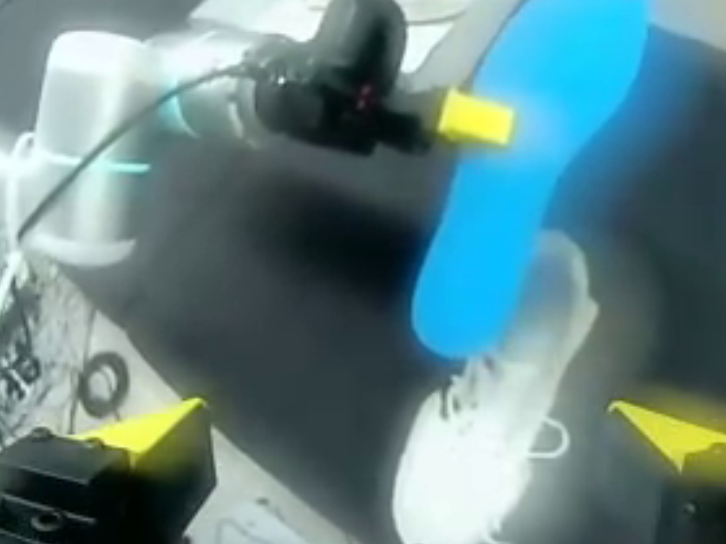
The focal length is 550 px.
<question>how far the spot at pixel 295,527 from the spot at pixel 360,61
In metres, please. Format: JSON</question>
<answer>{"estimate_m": 1.065}</answer>
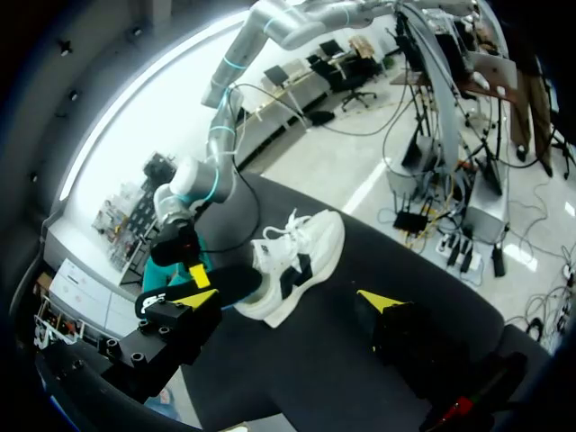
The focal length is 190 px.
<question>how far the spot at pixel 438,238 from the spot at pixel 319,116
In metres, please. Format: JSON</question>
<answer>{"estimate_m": 2.545}</answer>
